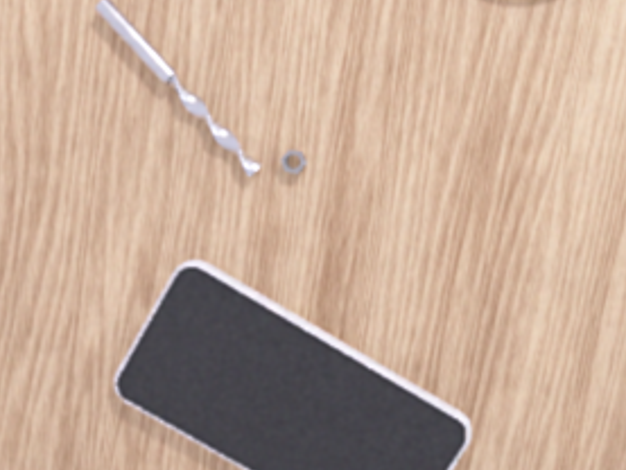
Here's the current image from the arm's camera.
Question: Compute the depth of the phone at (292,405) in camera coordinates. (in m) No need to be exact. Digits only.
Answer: 0.38

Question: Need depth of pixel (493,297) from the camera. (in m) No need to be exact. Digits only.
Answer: 0.37

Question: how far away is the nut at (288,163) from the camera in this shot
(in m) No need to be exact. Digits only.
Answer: 0.37

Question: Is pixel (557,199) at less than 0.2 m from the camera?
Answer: No.

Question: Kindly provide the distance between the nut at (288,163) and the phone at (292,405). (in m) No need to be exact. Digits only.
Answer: 0.11

